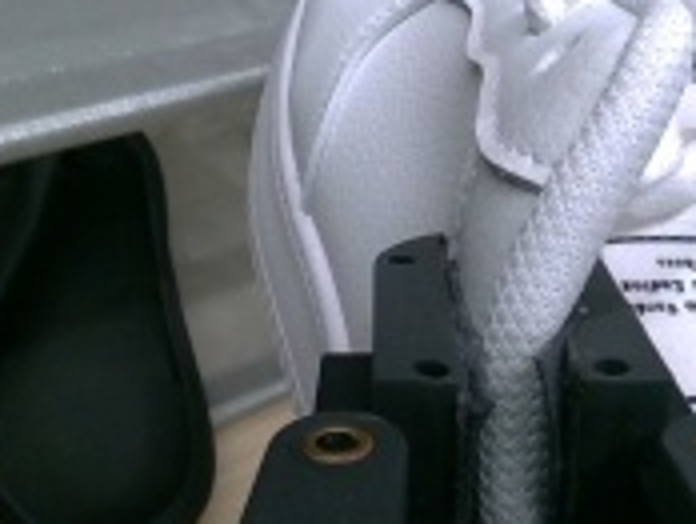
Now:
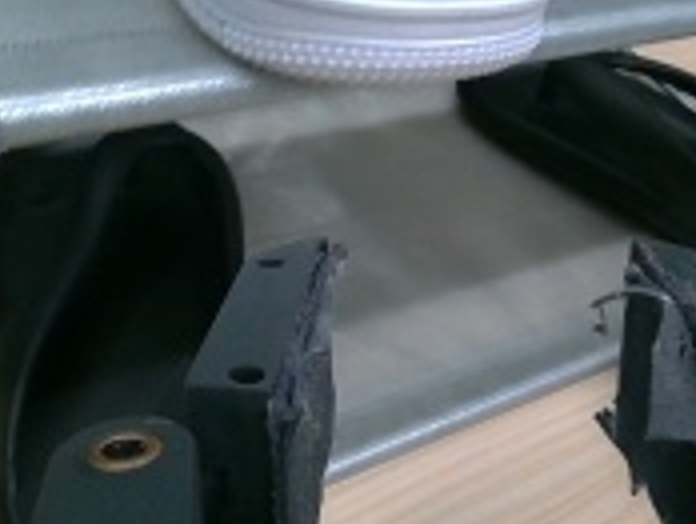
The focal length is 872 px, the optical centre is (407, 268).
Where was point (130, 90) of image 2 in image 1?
[46, 123]
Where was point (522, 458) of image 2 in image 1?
hidden
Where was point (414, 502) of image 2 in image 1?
hidden
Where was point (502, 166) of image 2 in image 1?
hidden
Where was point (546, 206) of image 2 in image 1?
hidden
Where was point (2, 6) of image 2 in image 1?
out of view
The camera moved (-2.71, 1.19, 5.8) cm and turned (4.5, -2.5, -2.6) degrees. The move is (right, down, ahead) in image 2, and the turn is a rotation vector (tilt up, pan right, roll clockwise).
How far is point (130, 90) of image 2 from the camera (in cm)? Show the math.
Same point in image 1: (46, 123)
Lens distortion: small
Corrected for the turn = (46, 123) rotated by (-4.5, 2.5, 2.6) degrees = (98, 180)
Disparity in y = 180 − 90 = 90 px
Pixels from centre = 180 − 268 = -88 px
Depth = (focal length × move down − pixels from centre × move ahead) ÷ disparity = (872 × 1.19 − (-88) × 5.8) ÷ 90 = (1037.68 − (-510.4)) ÷ 90 = 1548.08 ÷ 90 = 17.2 cm
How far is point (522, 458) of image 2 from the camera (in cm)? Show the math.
Same point in image 1: hidden, so can't triangulate
Estimated depth ≈ 36.3 cm
